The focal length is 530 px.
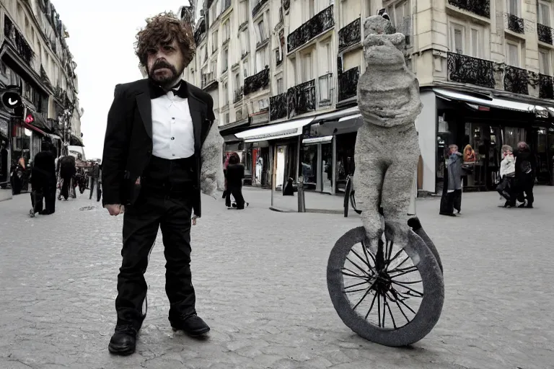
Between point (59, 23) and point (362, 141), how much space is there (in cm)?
5249

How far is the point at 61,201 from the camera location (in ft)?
56.7

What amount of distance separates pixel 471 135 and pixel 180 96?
17235 millimetres

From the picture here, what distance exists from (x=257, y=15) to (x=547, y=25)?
1530cm

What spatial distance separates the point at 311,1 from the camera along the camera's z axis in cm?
2455

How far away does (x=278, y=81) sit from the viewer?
28.1 m

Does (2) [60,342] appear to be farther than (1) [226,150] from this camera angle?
No

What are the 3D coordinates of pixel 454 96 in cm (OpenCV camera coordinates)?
(552, -273, 1650)

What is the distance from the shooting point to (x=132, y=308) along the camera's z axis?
298 cm

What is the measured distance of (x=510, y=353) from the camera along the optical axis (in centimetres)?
284

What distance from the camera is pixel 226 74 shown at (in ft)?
121

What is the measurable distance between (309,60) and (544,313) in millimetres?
22233

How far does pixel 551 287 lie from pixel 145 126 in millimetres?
3635

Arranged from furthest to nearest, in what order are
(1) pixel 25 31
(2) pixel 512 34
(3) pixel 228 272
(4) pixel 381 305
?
(1) pixel 25 31
(2) pixel 512 34
(3) pixel 228 272
(4) pixel 381 305

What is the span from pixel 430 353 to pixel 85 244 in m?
5.39

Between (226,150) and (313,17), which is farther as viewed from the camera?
(226,150)

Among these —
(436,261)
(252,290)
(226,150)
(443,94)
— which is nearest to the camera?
(436,261)

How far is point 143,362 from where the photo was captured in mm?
2682

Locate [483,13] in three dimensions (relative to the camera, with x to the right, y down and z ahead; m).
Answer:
(7.48, -6.20, 19.16)

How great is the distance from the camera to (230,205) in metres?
14.4

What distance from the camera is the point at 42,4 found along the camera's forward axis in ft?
112

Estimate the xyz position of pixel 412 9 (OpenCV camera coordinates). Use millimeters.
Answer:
(4514, -5808, 17578)

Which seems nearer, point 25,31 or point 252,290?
point 252,290
